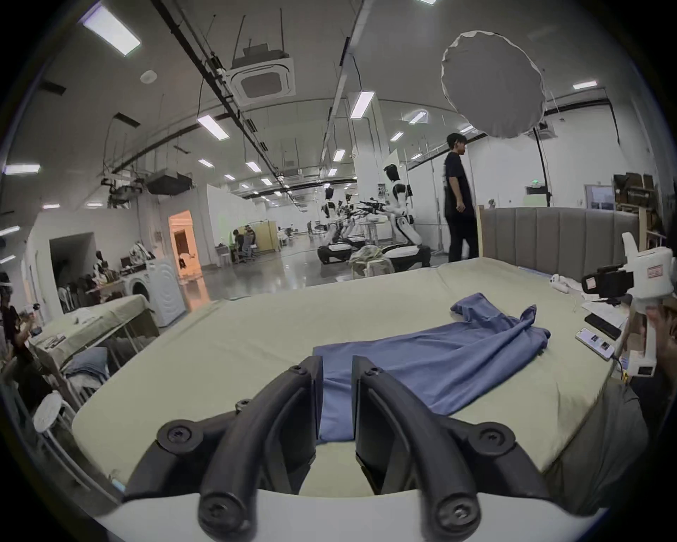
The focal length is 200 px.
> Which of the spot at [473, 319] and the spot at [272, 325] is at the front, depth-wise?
the spot at [473, 319]
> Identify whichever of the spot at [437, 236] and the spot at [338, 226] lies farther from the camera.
the spot at [338, 226]
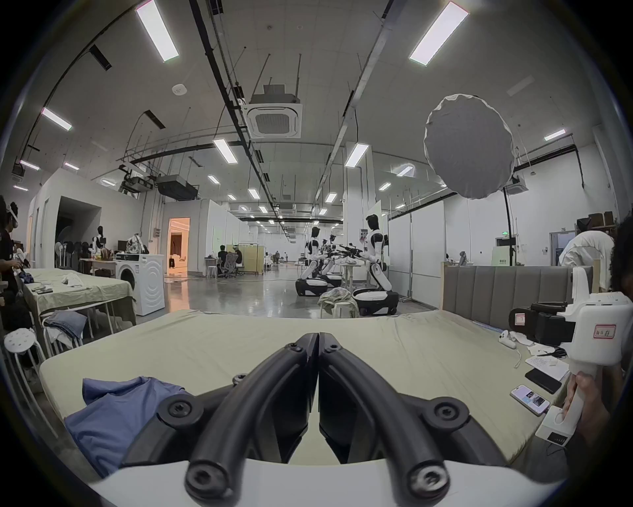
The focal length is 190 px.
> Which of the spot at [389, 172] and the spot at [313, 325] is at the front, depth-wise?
the spot at [313, 325]
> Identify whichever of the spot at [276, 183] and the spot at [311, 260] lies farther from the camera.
the spot at [276, 183]
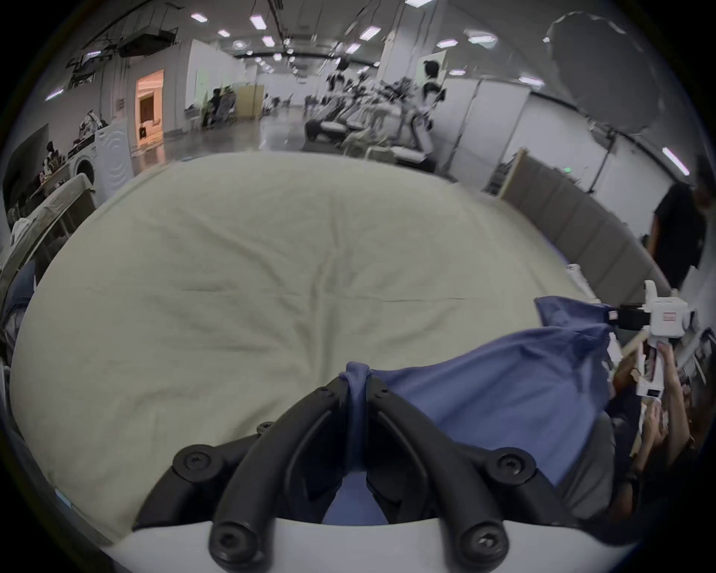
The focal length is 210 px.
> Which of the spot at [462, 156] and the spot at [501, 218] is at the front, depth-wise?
the spot at [501, 218]
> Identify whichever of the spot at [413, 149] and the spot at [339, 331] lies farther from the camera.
the spot at [413, 149]
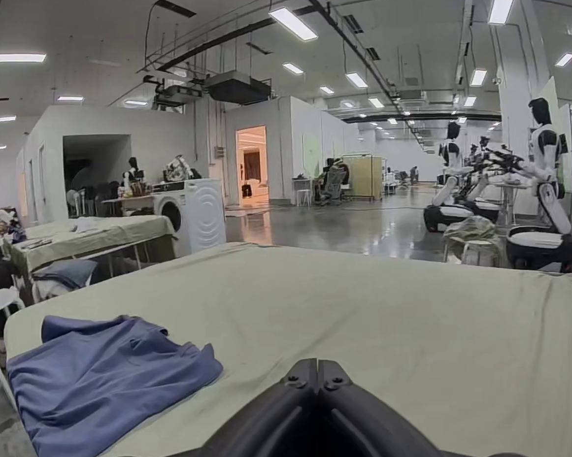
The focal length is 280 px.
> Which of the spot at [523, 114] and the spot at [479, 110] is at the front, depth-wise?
the spot at [523, 114]
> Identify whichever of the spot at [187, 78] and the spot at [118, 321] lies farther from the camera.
the spot at [187, 78]
